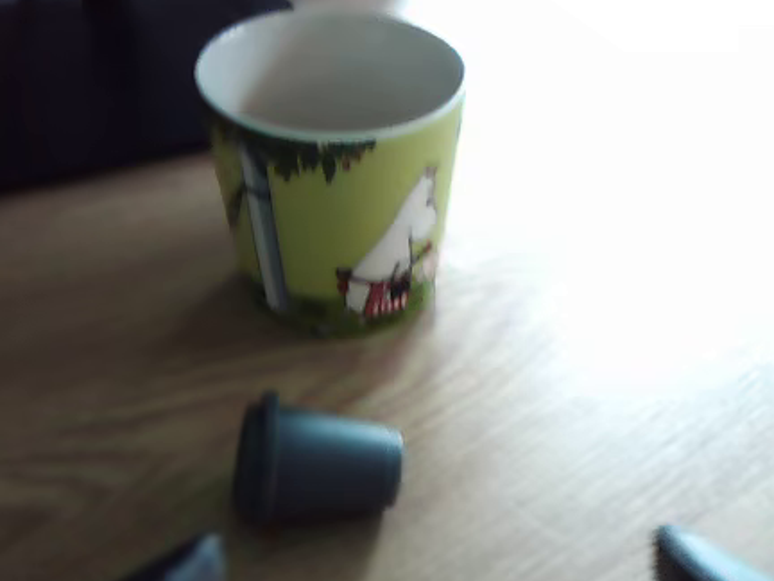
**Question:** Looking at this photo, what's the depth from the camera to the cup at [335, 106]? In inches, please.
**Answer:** The cup at [335, 106] lies at roughly 11.4 inches from the camera.

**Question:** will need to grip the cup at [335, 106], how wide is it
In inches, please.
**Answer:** The physical width of the cup at [335, 106] comes out to 2.8 inches.

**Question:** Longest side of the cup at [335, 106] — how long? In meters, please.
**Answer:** The longest side of the cup at [335, 106] is approximately 0.108 meters.

